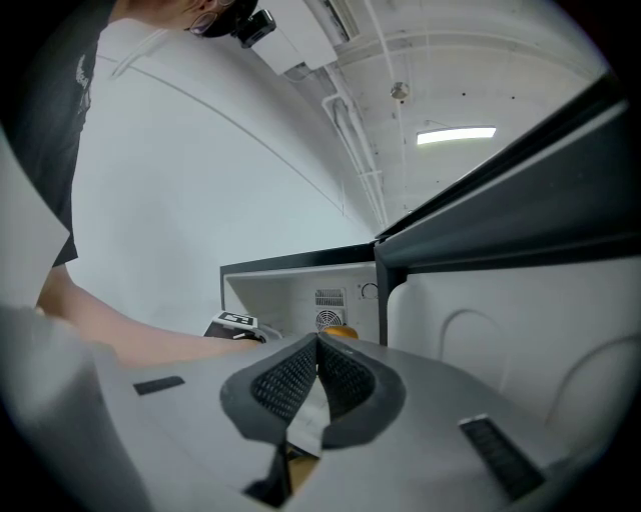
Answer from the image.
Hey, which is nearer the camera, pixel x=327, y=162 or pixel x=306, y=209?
pixel x=306, y=209
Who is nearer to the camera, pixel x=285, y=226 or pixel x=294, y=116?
pixel x=285, y=226
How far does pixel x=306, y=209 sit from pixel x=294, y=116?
about 103.0 centimeters
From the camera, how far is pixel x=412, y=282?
about 8.3 centimeters
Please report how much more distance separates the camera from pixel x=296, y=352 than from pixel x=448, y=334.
about 2.8 centimeters
